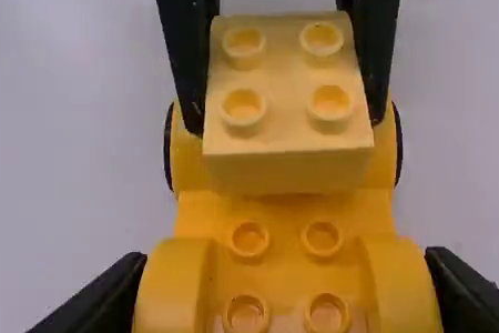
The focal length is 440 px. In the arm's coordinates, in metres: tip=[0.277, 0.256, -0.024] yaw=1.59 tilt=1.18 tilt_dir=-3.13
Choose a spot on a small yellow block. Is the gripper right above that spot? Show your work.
Small yellow block: at (286, 124)
Spot straight below the gripper: (289, 275)
Gap right in the image ~ -0.002 m
Gap up in the image ~ 0.019 m
Image right, in the arm's axes = (cos(yaw), sin(yaw)) = (cos(1.59), sin(1.59)) = (-0.019, 1.000)
Image up, in the arm's axes = (-sin(yaw), cos(yaw)) = (-1.000, -0.019)
Move = gap right * image right + gap up * image up = -0.002 * (-0.019, 1.000) + 0.019 * (-1.000, -0.019) = (-0.019, -0.002) m
New position = tip + move = (0.277, 0.256) + (-0.019, -0.002) = (0.258, 0.254) m
Length of the move = sqrt((-0.019)**2 + (-0.002)**2) = 0.019 m
Lined up (within 0.02 m)? 0.019 < 0.02, so yes
